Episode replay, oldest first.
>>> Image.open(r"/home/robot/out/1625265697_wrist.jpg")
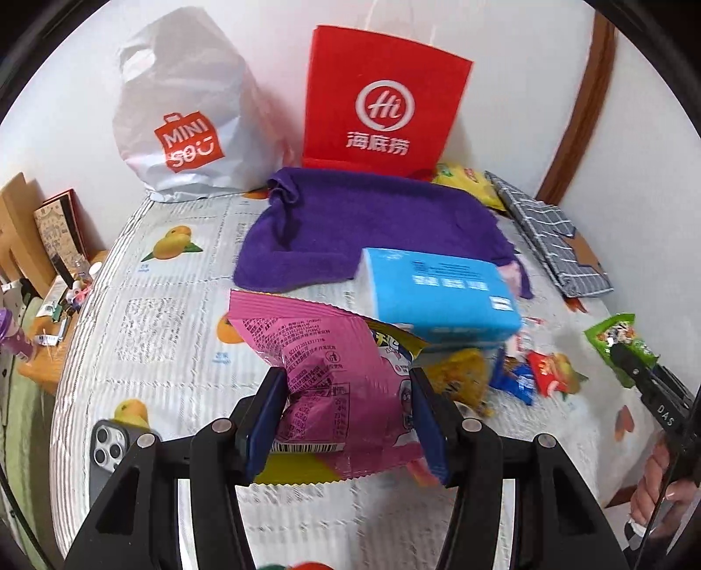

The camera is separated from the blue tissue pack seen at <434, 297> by 22 cm.
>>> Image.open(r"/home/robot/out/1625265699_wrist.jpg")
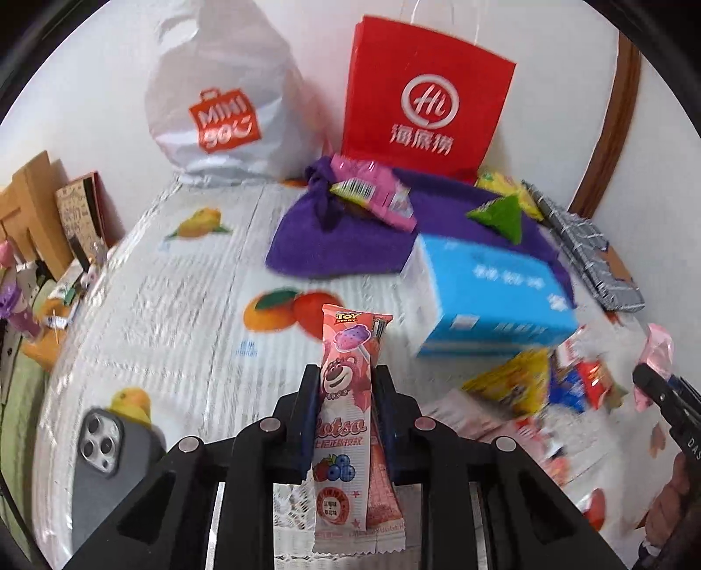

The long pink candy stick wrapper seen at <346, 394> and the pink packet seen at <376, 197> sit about 23 cm from each other.
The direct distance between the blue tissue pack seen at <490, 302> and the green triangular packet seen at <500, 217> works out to 23 cm.
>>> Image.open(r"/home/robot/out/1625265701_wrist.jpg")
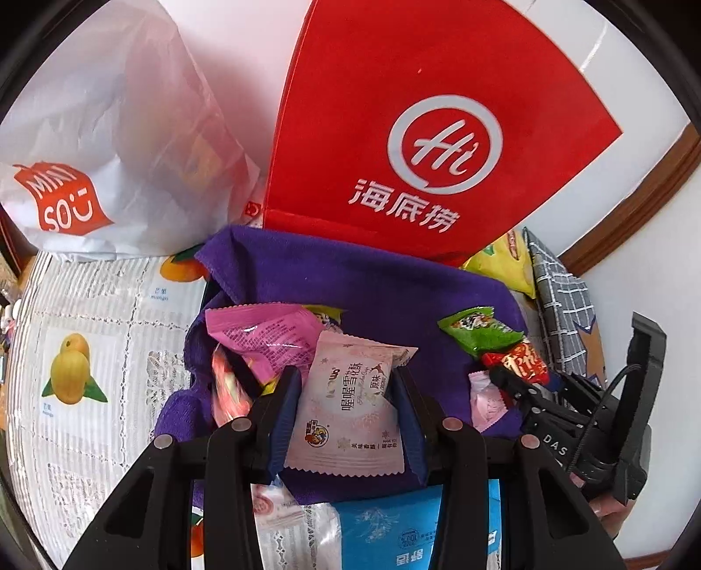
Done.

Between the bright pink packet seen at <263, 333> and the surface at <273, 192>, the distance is 11 cm.
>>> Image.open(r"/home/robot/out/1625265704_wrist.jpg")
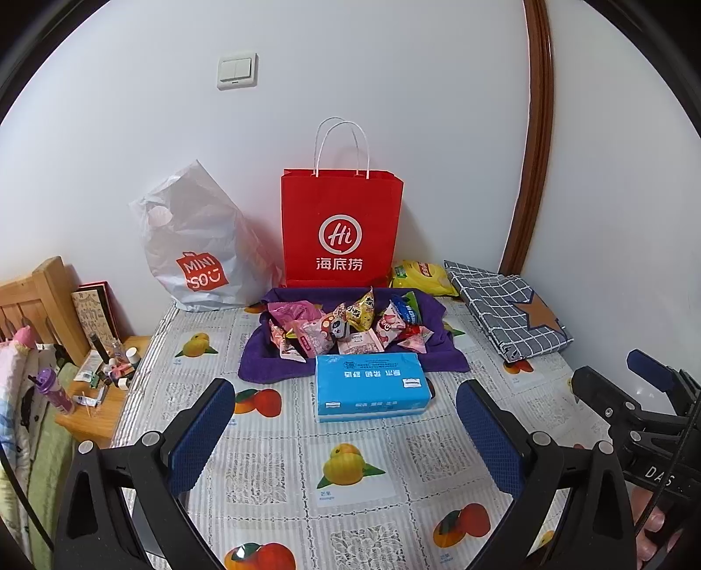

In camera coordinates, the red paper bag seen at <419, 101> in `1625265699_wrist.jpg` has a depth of 29 cm.
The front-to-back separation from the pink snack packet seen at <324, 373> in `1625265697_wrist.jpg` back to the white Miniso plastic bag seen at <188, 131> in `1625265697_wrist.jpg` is 17 cm.
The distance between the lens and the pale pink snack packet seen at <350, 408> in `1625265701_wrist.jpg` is 11 cm.
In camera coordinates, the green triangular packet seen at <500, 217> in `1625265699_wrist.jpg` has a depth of 32 cm.
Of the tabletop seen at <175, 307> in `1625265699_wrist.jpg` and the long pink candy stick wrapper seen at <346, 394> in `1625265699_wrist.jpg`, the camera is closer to the long pink candy stick wrapper.
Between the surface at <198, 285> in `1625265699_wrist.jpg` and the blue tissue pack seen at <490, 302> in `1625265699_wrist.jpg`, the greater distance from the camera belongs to the surface at <198, 285> in `1625265699_wrist.jpg`.
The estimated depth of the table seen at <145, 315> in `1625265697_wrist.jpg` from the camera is 22 cm.
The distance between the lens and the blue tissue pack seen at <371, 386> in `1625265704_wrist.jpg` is 34 cm.
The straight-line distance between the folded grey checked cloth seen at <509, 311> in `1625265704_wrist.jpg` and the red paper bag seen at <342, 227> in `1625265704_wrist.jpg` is 45 cm.
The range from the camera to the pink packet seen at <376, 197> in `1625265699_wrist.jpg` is 27 cm.
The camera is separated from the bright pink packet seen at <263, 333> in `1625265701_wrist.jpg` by 15 cm.
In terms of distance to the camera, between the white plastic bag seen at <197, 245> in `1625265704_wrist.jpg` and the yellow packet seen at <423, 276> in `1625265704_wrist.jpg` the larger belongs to the yellow packet.
